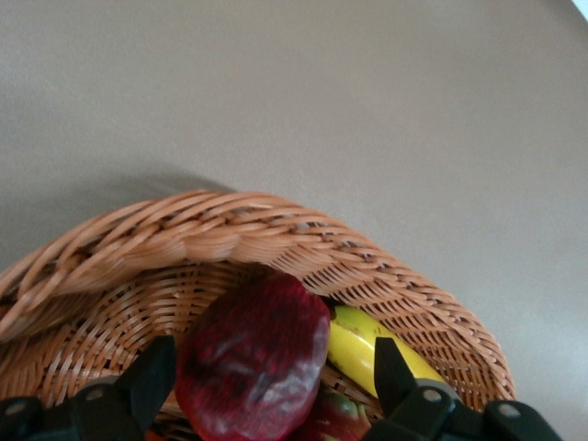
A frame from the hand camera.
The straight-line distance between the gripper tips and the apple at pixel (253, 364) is 1.3 centimeters.
